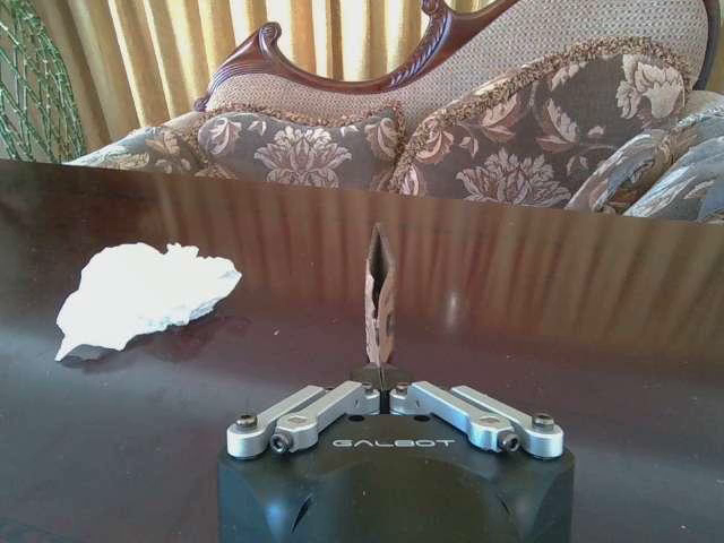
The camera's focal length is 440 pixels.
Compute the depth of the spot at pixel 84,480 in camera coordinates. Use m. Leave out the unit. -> 0.199
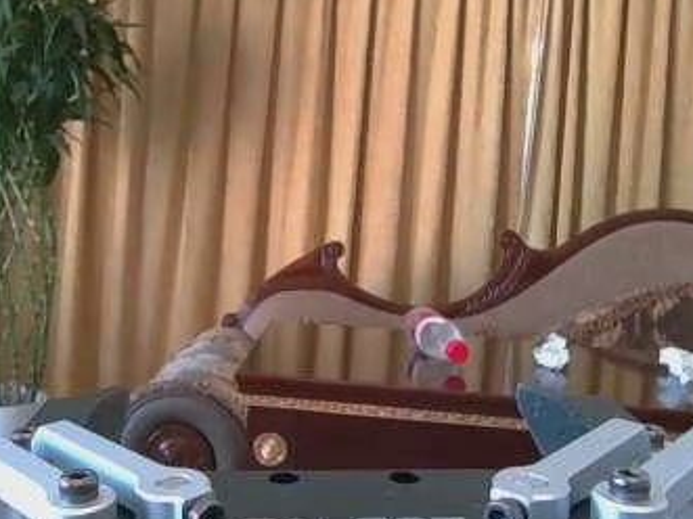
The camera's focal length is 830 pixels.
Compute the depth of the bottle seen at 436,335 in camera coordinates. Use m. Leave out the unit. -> 1.295
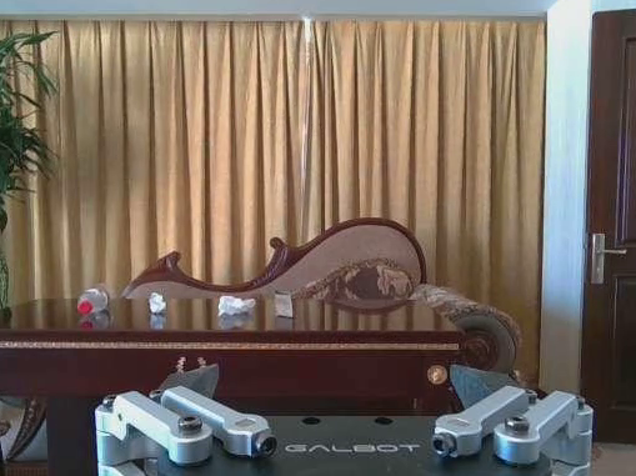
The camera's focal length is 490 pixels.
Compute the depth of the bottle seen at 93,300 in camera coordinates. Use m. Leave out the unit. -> 1.232
